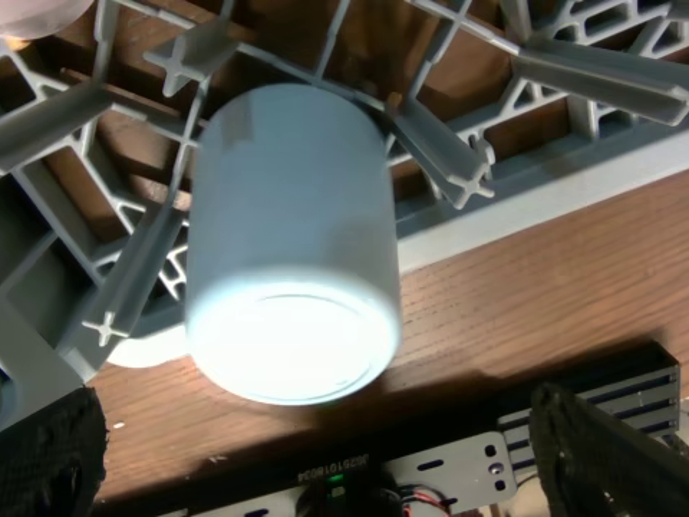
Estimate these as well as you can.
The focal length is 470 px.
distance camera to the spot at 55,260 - 8 in.
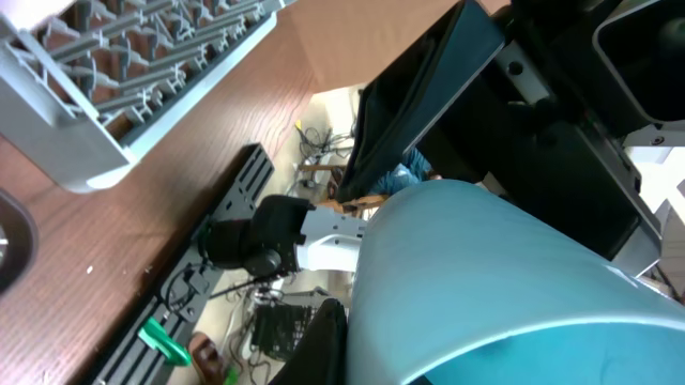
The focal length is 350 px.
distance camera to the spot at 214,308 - 68 in.
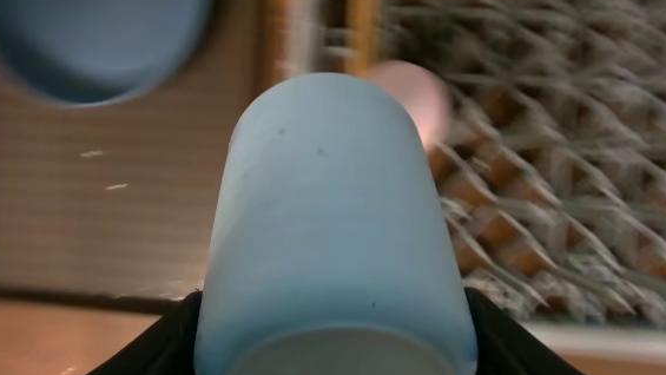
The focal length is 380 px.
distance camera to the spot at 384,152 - 4 in.
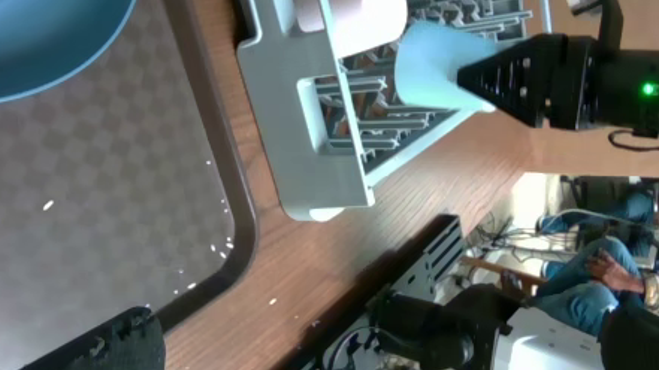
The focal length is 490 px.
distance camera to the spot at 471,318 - 17 in.
